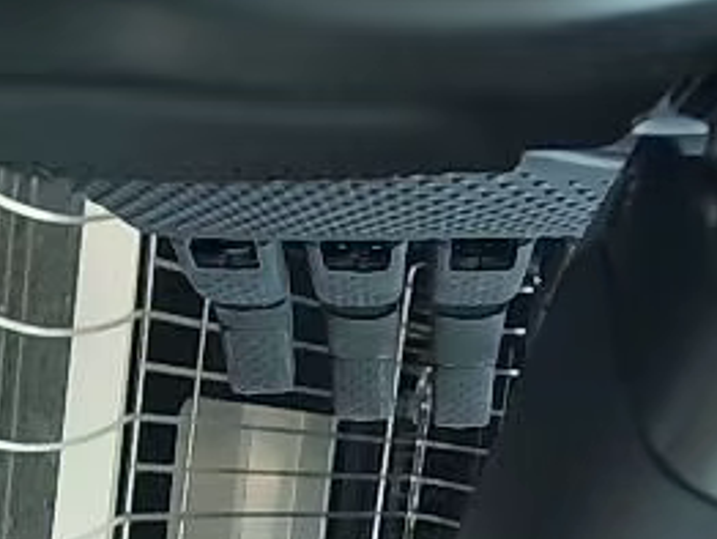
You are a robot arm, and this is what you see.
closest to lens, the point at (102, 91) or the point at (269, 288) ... the point at (102, 91)
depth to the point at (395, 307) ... 151 millimetres
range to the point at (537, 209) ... 97 millimetres
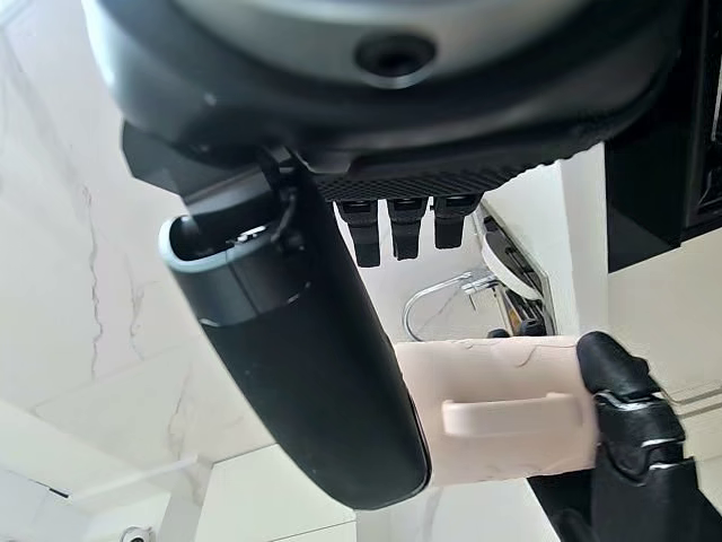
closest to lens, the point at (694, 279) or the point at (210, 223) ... the point at (210, 223)
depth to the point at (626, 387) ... 131 millimetres
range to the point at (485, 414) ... 139 millimetres
